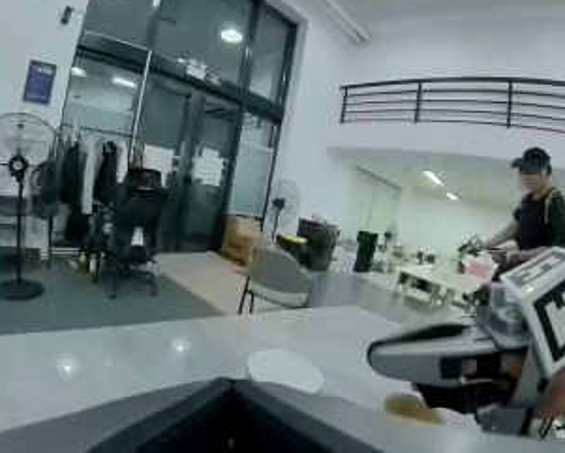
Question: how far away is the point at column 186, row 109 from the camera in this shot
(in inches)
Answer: Maybe 143.1in.

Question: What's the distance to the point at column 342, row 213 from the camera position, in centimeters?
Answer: It's 611.2cm away.

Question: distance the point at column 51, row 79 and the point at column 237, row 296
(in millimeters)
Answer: That's roughly 3016mm.

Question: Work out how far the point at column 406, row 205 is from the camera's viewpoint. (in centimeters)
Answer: 641.4cm or so.

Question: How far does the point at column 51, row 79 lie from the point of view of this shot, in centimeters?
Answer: Its depth is about 214.6cm.

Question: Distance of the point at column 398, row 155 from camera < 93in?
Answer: no

